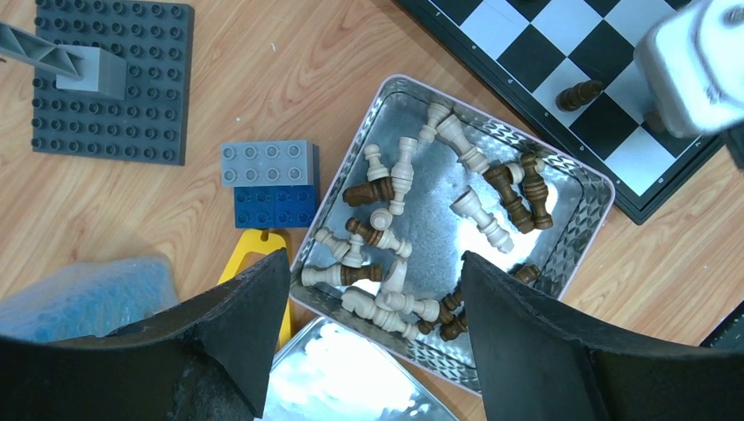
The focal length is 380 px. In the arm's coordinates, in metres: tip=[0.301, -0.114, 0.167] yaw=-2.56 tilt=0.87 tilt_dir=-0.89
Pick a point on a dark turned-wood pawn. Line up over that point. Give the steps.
Dark turned-wood pawn: at (365, 193)
Going straight down, the gripper lands at: (396, 232)
Error right in the picture ≈ -0.023 m
Error up in the picture ≈ 0.030 m
Picture right, in the arm's axes = (cos(yaw), sin(yaw)) = (cos(-2.56), sin(-2.56)) = (-0.836, -0.549)
Picture up, in the arm's axes = (-sin(yaw), cos(yaw)) = (0.549, -0.836)
Move = error right · picture right + error up · picture up = -0.023 · (-0.836, -0.549) + 0.030 · (0.549, -0.836) = (0.036, -0.012) m
Goal = tip + move = (0.301, -0.114) + (0.036, -0.012) = (0.337, -0.126) m
Distance to move = √(0.036² + (-0.012)²) = 0.038 m
Lined up before the move (within 0.02 m)? 0.038 ≥ 0.02, so no
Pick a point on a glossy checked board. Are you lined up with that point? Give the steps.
Glossy checked board: at (538, 46)
Going straight down, the gripper lands at: (396, 232)
Error right in the picture ≈ 0.099 m
Error up in the picture ≈ 0.136 m
Picture right, in the arm's axes = (cos(yaw), sin(yaw)) = (cos(-2.56), sin(-2.56)) = (-0.836, -0.549)
Picture up, in the arm's axes = (-sin(yaw), cos(yaw)) = (0.549, -0.836)
Move = error right · picture right + error up · picture up = 0.099 · (-0.836, -0.549) + 0.136 · (0.549, -0.836) = (-0.008, -0.168) m
Goal = tip + move = (0.301, -0.114) + (-0.008, -0.168) = (0.293, -0.282) m
Distance to move = √((-0.008)² + (-0.168)²) = 0.168 m
Lined up (within 0.02 m)? 0.168 ≥ 0.02, so no
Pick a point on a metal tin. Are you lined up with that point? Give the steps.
Metal tin: at (442, 234)
Going straight down, the gripper lands at: (396, 232)
Error right in the picture ≈ 0.035 m
Error up in the picture ≈ -0.001 m
Picture right, in the arm's axes = (cos(yaw), sin(yaw)) = (cos(-2.56), sin(-2.56)) = (-0.836, -0.549)
Picture up, in the arm's axes = (-sin(yaw), cos(yaw)) = (0.549, -0.836)
Move = error right · picture right + error up · picture up = 0.035 · (-0.836, -0.549) + (-0.001) · (0.549, -0.836) = (-0.030, -0.018) m
Goal = tip + move = (0.301, -0.114) + (-0.030, -0.018) = (0.271, -0.132) m
Distance to move = √((-0.030)² + (-0.018)²) = 0.035 m
Lined up (within 0.02 m)? 0.035 ≥ 0.02, so no
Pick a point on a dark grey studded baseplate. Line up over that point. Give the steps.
Dark grey studded baseplate: at (130, 129)
Going straight down, the gripper lands at: (396, 232)
Error right in the picture ≈ -0.219 m
Error up in the picture ≈ 0.079 m
Picture right, in the arm's axes = (cos(yaw), sin(yaw)) = (cos(-2.56), sin(-2.56)) = (-0.836, -0.549)
Picture up, in the arm's axes = (-sin(yaw), cos(yaw)) = (0.549, -0.836)
Move = error right · picture right + error up · picture up = -0.219 · (-0.836, -0.549) + 0.079 · (0.549, -0.836) = (0.226, 0.054) m
Goal = tip + move = (0.301, -0.114) + (0.226, 0.054) = (0.527, -0.060) m
Distance to move = √(0.226² + 0.054²) = 0.232 m
Lined up before the move (within 0.02 m)? 0.232 ≥ 0.02, so no
